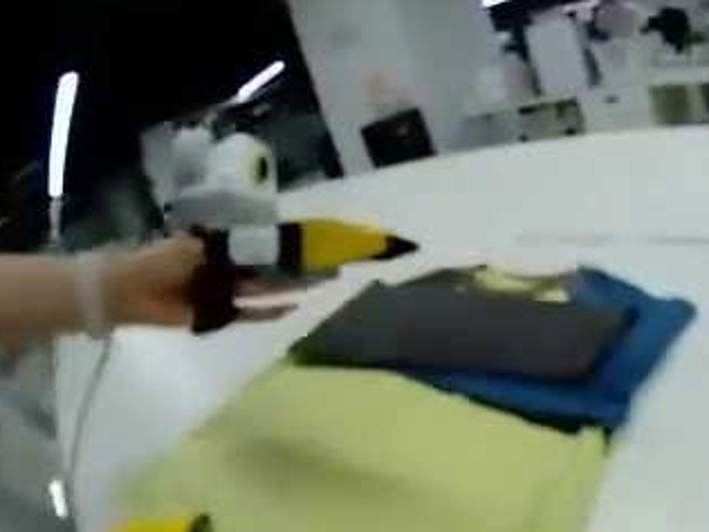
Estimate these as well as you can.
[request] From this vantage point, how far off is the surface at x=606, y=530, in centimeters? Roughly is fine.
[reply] 17 cm
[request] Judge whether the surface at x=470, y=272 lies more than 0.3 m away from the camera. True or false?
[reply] True
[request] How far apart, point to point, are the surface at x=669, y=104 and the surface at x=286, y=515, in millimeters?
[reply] 2710 mm
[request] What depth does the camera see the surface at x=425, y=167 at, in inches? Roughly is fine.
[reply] 52 in
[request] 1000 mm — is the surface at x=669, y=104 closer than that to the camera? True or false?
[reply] False
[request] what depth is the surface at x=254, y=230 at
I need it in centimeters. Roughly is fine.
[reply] 32 cm
